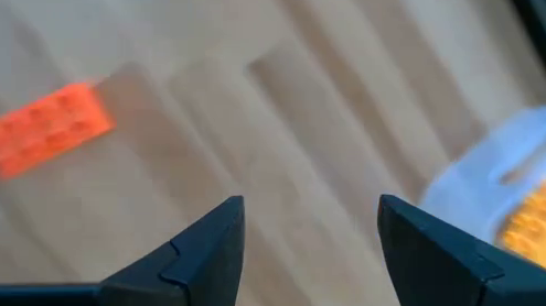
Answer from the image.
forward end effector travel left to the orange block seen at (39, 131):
3.7 inches
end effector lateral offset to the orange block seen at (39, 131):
5.8 inches left
